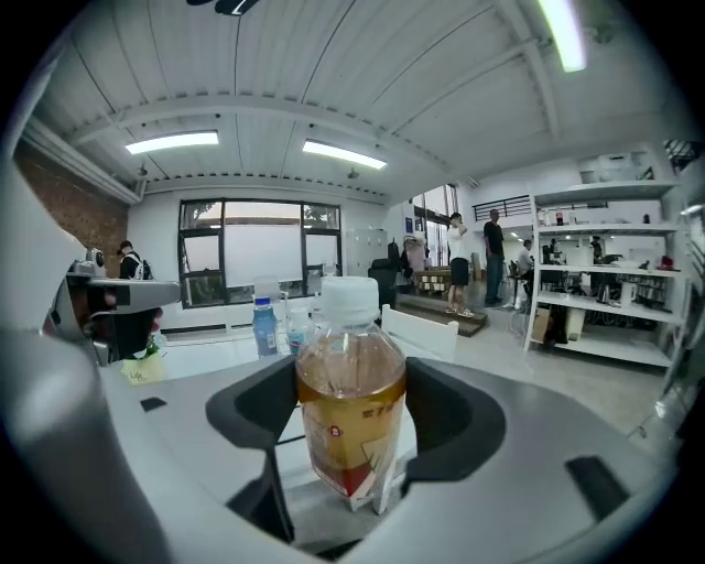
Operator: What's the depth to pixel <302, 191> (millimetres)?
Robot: 3363mm
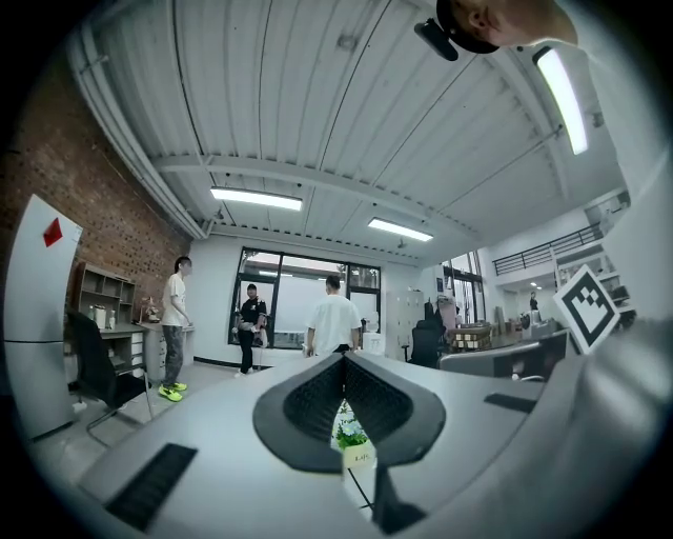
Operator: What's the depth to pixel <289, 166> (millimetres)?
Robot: 1665mm
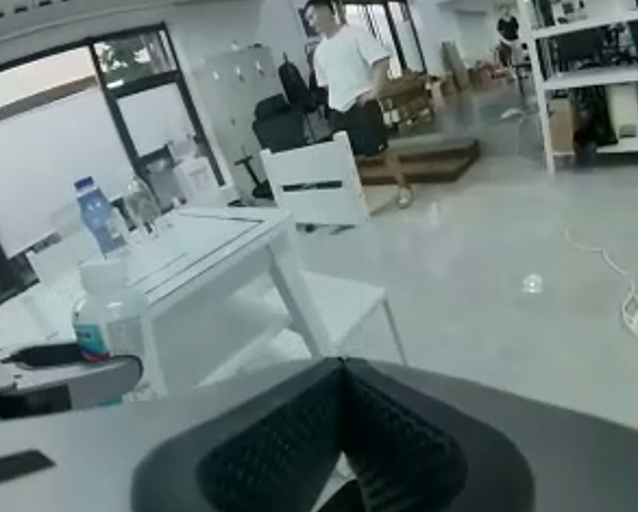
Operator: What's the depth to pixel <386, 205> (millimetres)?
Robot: 2615mm
